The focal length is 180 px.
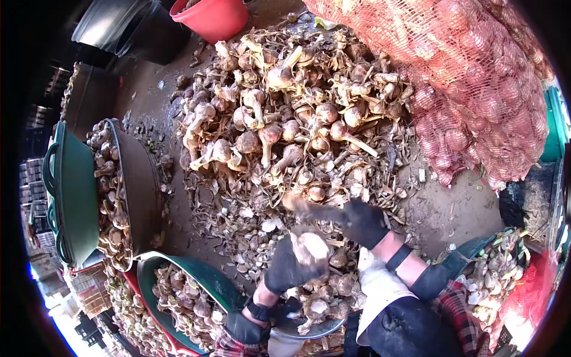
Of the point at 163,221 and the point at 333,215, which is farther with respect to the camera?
the point at 163,221

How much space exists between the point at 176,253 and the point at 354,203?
26.71 inches

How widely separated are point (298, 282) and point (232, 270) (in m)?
0.46

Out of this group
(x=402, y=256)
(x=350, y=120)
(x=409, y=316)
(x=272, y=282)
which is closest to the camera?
(x=409, y=316)

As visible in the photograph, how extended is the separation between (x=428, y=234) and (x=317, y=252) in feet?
1.38

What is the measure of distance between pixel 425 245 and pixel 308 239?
43.8 cm

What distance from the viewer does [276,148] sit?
0.49 meters

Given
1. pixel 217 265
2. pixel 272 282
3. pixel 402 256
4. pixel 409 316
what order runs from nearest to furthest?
pixel 409 316 < pixel 272 282 < pixel 402 256 < pixel 217 265

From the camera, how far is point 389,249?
0.986 feet

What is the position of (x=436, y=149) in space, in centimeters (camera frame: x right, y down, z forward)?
(36.7, -9.1, 37.9)

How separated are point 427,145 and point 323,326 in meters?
0.61

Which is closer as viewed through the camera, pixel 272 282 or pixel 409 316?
pixel 409 316

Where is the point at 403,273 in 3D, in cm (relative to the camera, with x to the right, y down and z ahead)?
(20.2, 17.0, 27.7)

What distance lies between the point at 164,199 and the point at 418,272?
83.3 centimetres

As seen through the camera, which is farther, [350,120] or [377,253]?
[350,120]

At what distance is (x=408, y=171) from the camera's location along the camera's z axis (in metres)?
0.46

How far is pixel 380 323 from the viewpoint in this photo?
7.57 inches

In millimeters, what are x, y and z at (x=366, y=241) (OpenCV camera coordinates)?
(132, 110, 322)

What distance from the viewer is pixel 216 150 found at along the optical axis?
16.92 inches

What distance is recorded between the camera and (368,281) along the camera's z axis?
1.149 ft

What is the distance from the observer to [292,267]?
0.24m

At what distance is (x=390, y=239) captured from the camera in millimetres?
313

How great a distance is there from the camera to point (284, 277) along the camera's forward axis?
24.4 cm
